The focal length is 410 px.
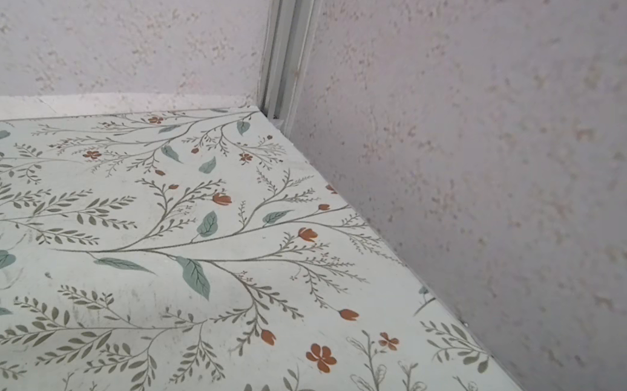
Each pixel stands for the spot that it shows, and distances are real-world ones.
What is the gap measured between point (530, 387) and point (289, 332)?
180mm

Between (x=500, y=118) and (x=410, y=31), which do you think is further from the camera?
(x=410, y=31)

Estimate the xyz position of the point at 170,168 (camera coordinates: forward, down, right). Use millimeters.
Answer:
(349, -23, -129)

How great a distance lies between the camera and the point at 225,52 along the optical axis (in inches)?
19.54

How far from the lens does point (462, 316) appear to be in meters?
0.355

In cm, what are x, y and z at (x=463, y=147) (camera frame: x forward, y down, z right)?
(35.0, -3.1, 10.5)

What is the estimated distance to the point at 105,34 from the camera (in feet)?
1.351

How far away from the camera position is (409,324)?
270 millimetres

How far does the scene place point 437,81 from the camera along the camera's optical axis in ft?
1.202

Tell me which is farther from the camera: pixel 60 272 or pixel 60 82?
pixel 60 82

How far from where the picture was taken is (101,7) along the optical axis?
39.9 centimetres

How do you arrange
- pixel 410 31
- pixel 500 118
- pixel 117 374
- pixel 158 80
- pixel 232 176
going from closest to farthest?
pixel 117 374, pixel 500 118, pixel 232 176, pixel 410 31, pixel 158 80

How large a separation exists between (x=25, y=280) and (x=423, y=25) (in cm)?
34.9

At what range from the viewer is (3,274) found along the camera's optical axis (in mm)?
209

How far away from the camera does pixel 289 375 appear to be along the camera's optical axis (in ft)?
0.707

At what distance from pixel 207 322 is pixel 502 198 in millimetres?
221

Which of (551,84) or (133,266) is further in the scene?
(551,84)

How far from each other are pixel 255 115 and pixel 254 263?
23.8 centimetres

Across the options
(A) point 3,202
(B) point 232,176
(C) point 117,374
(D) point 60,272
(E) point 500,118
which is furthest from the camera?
(B) point 232,176

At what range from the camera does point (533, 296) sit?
310 millimetres

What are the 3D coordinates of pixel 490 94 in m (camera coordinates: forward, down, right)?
(0.333, -0.063, 0.115)

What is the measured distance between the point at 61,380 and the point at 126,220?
0.130 metres
